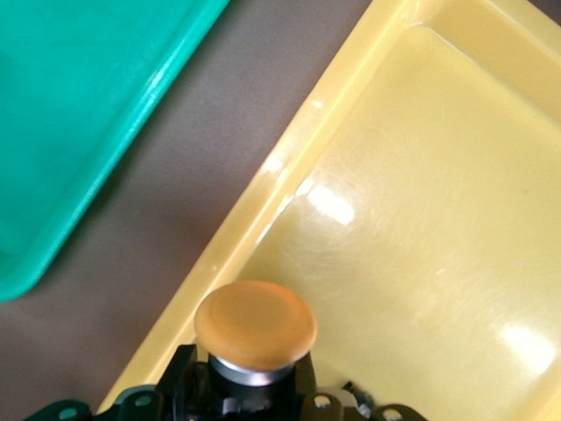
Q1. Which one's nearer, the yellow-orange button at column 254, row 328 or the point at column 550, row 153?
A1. The yellow-orange button at column 254, row 328.

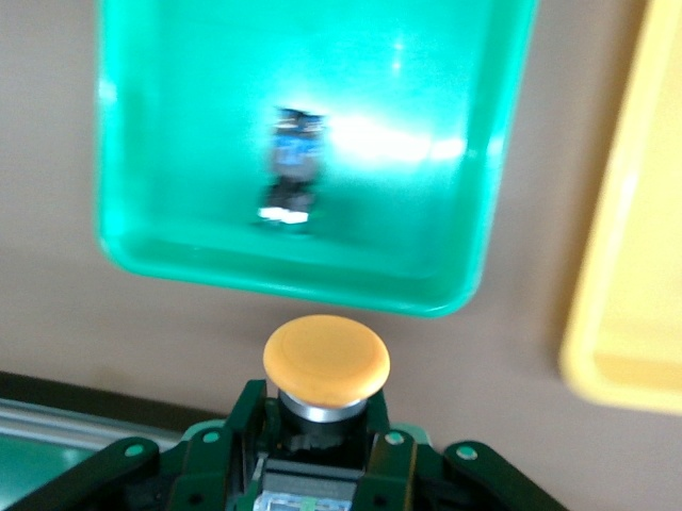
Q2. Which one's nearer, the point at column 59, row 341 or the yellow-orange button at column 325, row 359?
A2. The yellow-orange button at column 325, row 359.

